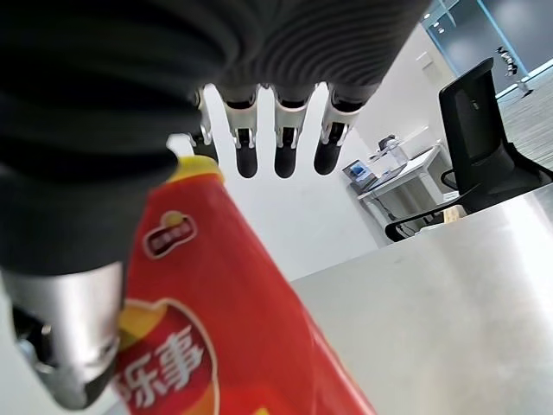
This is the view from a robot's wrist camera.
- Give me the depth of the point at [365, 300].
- I'd estimate 39.7 cm.
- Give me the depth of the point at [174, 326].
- I'd estimate 8.7 cm.
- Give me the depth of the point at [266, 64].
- I'd estimate 7.2 cm.
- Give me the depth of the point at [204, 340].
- I'd estimate 8.6 cm.
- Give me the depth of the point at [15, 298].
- I'd estimate 5.9 cm.
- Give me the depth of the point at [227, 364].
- I'd estimate 8.5 cm.
